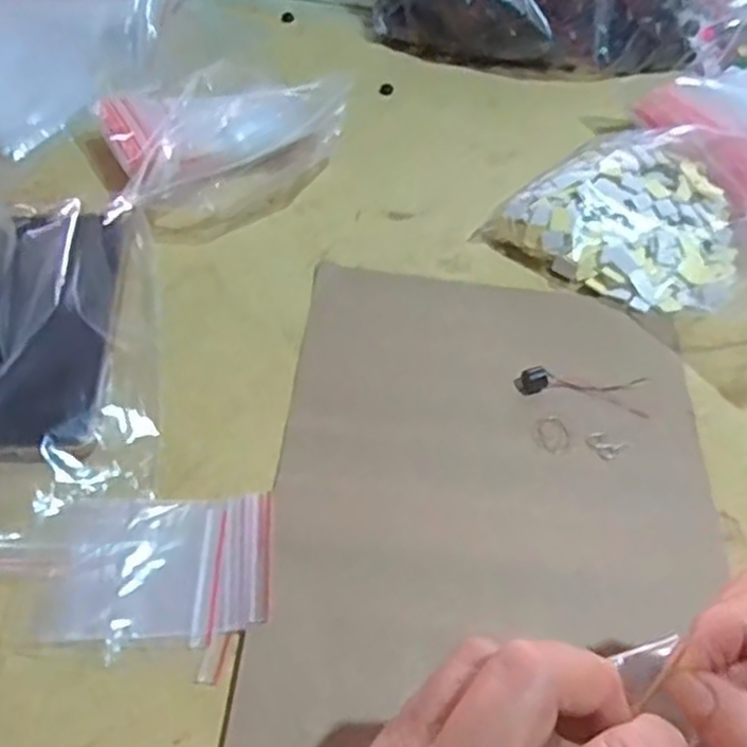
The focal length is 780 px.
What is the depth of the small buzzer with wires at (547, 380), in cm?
40.2
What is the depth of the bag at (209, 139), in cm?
48.8
